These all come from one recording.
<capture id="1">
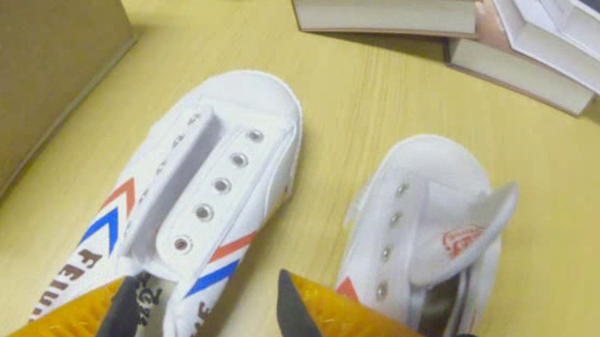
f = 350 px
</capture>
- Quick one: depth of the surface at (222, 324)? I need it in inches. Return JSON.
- {"answer_in": 7.3}
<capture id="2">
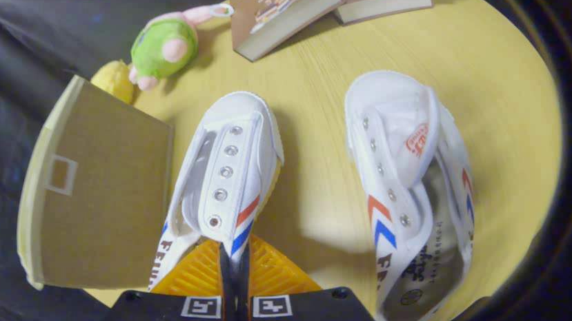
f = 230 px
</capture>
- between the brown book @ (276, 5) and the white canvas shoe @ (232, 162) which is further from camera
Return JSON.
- {"answer": "brown book"}
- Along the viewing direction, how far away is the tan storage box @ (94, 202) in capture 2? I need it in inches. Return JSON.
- {"answer_in": 6.5}
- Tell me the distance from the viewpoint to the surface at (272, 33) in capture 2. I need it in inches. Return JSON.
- {"answer_in": 9.8}
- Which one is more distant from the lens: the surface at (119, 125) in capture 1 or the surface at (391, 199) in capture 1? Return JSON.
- {"answer": "surface at (119, 125) in capture 1"}
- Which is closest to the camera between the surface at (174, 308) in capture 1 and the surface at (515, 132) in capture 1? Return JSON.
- {"answer": "surface at (174, 308) in capture 1"}
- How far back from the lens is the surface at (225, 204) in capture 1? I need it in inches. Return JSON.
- {"answer_in": 6.3}
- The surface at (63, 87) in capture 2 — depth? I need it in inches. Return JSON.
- {"answer_in": 20.8}
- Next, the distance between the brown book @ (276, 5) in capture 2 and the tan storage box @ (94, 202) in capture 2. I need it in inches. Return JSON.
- {"answer_in": 13.8}
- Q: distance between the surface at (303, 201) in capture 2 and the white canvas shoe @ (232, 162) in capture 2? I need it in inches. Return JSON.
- {"answer_in": 4.2}
